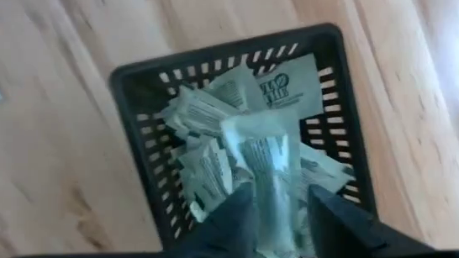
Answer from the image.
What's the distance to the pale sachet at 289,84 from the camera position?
15.4 centimetres
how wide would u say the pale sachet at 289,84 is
3.2 centimetres
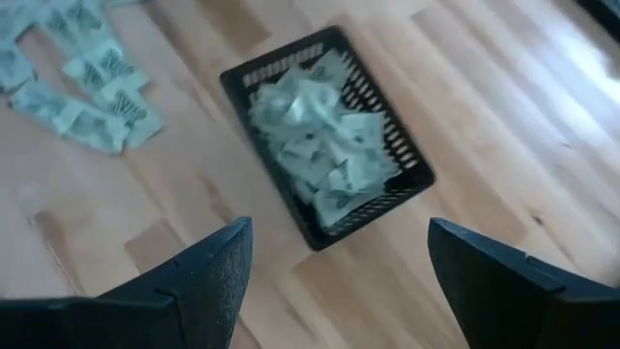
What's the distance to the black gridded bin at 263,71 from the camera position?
25.3 centimetres
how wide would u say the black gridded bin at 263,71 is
11.3 centimetres
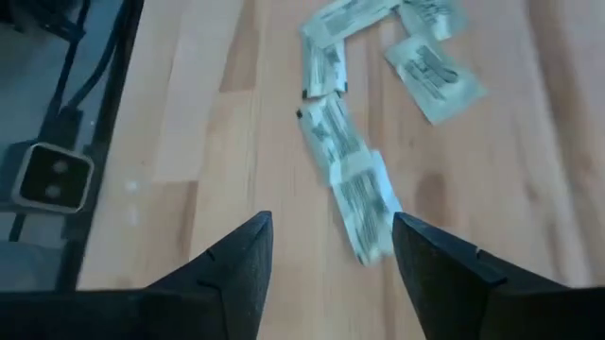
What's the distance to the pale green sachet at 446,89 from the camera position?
18.5 centimetres
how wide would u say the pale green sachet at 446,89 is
3.2 centimetres
